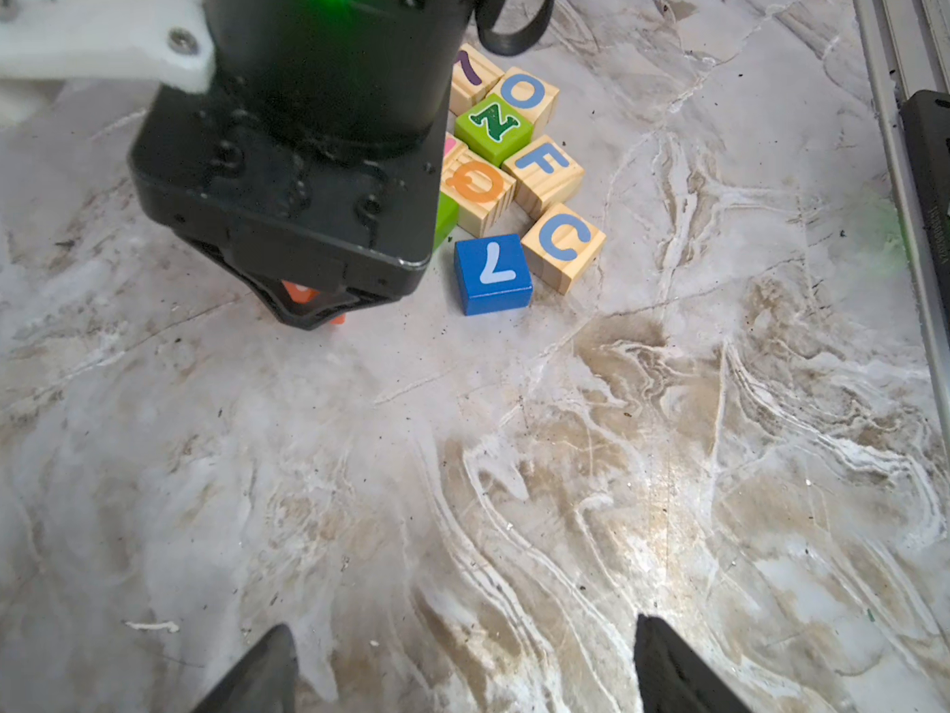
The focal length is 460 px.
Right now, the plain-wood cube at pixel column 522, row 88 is 249mm from the gripper tips.
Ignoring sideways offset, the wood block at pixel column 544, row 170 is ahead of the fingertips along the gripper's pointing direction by 183mm.
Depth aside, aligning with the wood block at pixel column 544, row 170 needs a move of 36mm right and 74mm up.
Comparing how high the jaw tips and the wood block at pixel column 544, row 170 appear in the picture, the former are lower.
